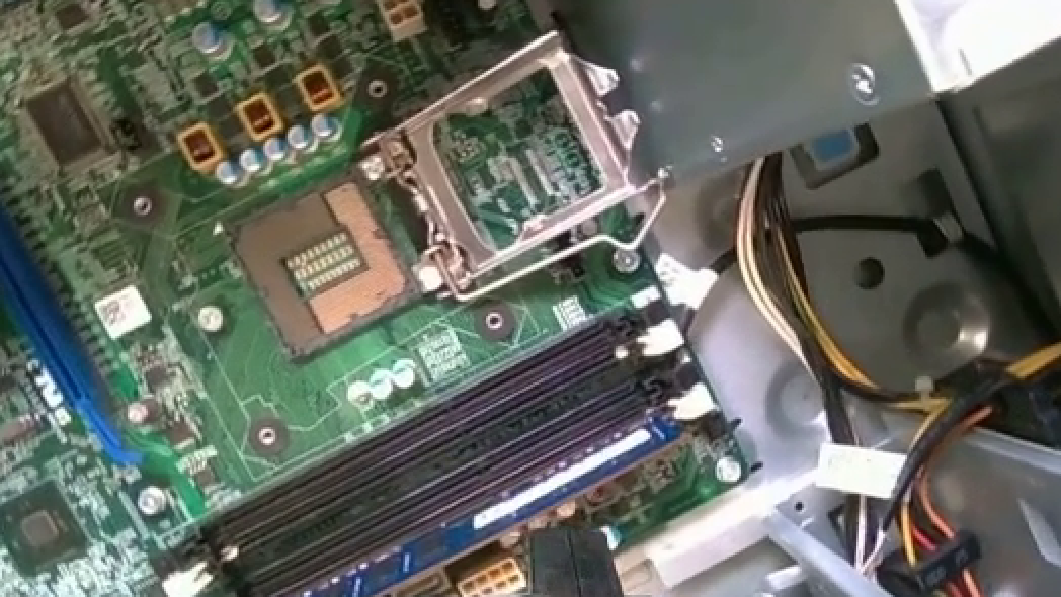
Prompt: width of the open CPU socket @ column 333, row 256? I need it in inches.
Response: 1.6 in

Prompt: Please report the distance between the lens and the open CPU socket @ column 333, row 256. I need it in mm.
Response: 231 mm

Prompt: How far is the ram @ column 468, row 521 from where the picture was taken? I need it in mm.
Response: 222 mm

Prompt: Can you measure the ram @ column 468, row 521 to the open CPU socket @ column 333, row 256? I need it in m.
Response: 0.085 m

